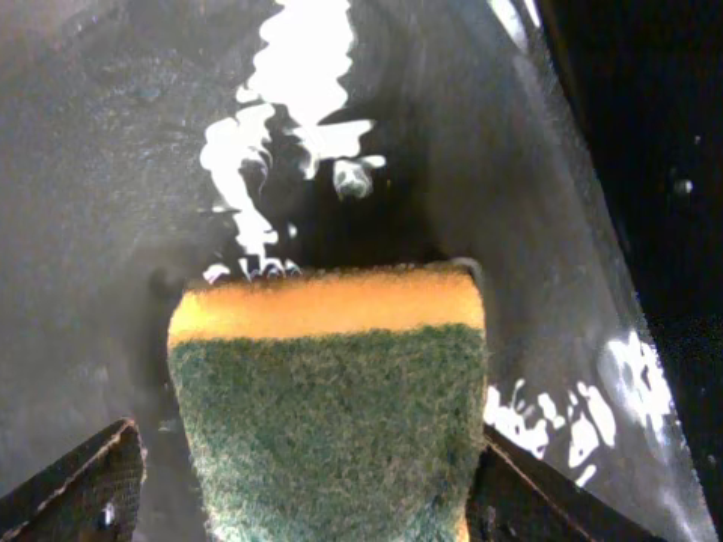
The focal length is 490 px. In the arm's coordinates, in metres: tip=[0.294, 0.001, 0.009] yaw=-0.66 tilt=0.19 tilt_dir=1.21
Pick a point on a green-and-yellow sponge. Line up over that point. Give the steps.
Green-and-yellow sponge: pixel (326, 393)
Where the gripper would land: (297, 448)
Gap right in the image ≈ 0.005 m
Gap up in the image ≈ 0.016 m
Image right, in the arm's axes = (cos(yaw), sin(yaw)) = (cos(-0.66), sin(-0.66)) = (0.790, -0.613)
Image up, in the arm's axes = (-sin(yaw), cos(yaw)) = (0.613, 0.790)
Move = gap right × image right + gap up × image up = 0.005 × (0.790, -0.613) + 0.016 × (0.613, 0.790) = (0.014, 0.010) m
Target = tip + move = (0.294, 0.001) + (0.014, 0.010) = (0.308, 0.011) m
Distance to move = √(0.014² + 0.010²) = 0.017 m
Lined up before the move (within 0.02 m)? 0.017 < 0.02, so yes
